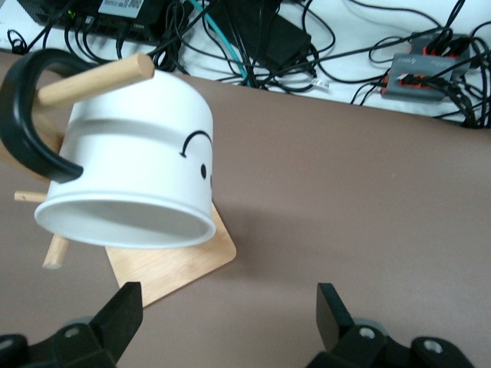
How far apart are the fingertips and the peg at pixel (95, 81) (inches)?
approximately 4.9 inches
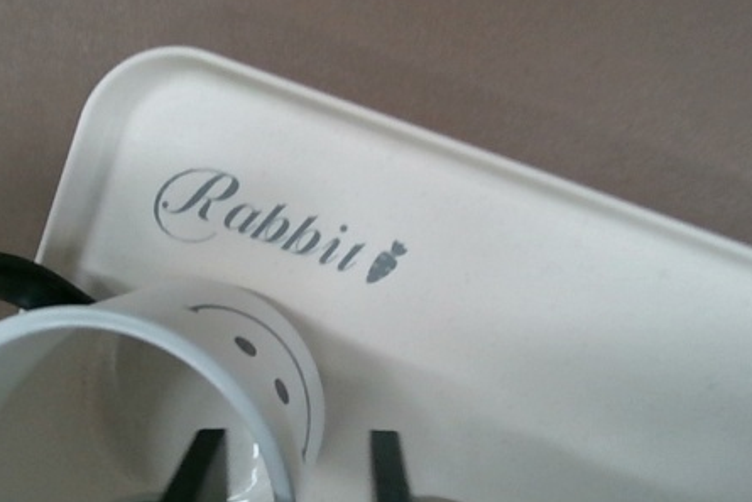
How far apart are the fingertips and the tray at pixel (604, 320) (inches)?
approximately 4.5 inches
